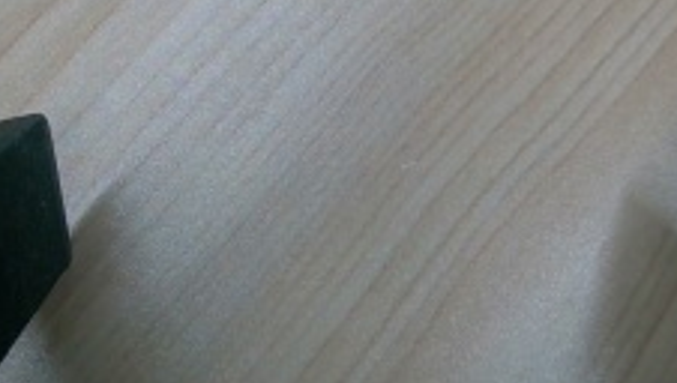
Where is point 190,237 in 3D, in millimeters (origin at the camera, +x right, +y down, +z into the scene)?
(-22, 7, 98)

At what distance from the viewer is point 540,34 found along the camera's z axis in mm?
109

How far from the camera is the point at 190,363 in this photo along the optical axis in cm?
9.2

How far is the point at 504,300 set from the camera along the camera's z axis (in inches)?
3.74

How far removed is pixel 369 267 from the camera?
0.316ft

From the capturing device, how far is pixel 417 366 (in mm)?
92

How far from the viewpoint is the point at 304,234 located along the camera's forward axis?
9.8 cm

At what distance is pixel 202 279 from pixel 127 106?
1.24 inches

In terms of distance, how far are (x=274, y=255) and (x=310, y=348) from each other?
0.047 feet

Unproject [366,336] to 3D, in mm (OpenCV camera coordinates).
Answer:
(4, 20, 93)

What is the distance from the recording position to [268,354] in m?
0.092

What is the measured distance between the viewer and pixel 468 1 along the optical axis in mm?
111

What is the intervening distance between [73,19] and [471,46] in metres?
0.068

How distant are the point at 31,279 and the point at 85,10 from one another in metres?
0.053

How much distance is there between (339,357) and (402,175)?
0.029m

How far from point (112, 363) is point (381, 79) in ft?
0.194

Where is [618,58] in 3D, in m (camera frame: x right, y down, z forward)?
(0.047, -0.022, 0.108)

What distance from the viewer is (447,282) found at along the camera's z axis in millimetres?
96
